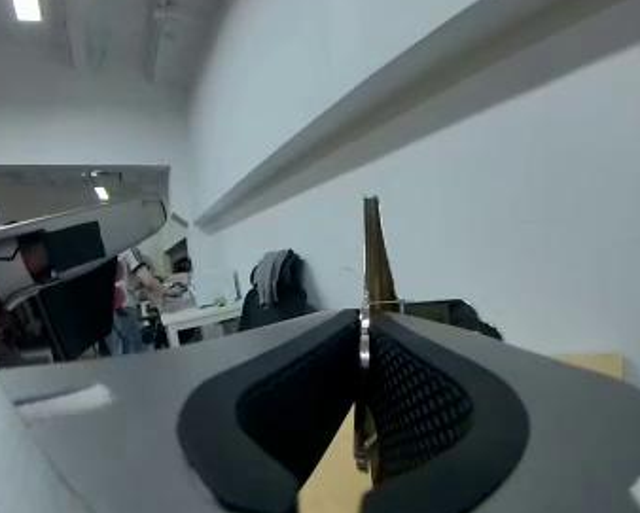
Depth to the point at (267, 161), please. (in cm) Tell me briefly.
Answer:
In this image, the depth of the point at (267, 161) is roughly 125.4 cm.
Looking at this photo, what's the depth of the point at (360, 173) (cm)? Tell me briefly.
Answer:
The point at (360, 173) is at a depth of 96.3 cm.
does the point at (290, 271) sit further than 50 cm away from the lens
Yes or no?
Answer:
yes
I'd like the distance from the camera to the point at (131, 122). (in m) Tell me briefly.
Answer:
Along the camera's viewing axis, the point at (131, 122) is 2.732 m out.
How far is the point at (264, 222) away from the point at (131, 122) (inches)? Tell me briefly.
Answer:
The distance of the point at (264, 222) from the point at (131, 122) is about 93.4 in.
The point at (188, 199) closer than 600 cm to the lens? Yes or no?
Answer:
yes
